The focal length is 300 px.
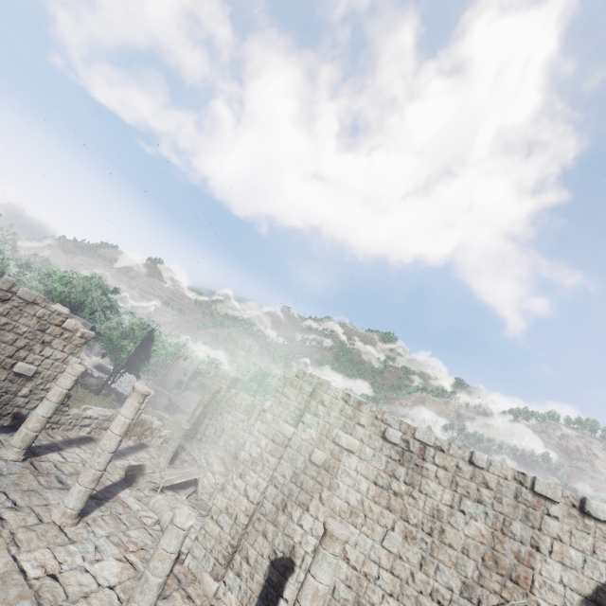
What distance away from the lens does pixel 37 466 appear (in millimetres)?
10328

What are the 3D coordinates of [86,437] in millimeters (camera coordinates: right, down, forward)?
(-10287, 6415, 14406)

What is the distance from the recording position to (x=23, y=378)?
39.0ft

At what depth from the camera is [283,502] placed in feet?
30.7

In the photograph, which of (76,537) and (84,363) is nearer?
(76,537)

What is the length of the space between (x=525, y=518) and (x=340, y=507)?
468 cm

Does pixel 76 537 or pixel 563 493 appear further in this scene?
pixel 76 537

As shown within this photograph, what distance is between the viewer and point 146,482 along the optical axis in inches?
518

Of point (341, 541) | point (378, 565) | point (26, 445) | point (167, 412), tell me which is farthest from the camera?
point (167, 412)

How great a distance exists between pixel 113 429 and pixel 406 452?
28.7 ft

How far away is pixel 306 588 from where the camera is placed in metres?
5.86

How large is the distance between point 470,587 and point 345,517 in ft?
10.6

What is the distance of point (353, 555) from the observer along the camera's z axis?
8.25 m

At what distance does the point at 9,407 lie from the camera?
11.8 meters

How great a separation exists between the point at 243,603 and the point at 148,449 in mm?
11053

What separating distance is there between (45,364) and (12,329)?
6.47ft

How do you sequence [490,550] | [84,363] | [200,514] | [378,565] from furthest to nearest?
[84,363] → [200,514] → [378,565] → [490,550]

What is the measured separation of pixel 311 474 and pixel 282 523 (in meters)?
1.56

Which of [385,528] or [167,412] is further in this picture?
[167,412]

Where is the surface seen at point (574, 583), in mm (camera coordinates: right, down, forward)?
(6078, 6290, 6789)

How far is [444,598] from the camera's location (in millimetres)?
7340

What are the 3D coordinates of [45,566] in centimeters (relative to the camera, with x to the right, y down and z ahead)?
(-584, 599, 688)

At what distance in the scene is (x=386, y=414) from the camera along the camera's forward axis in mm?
9641
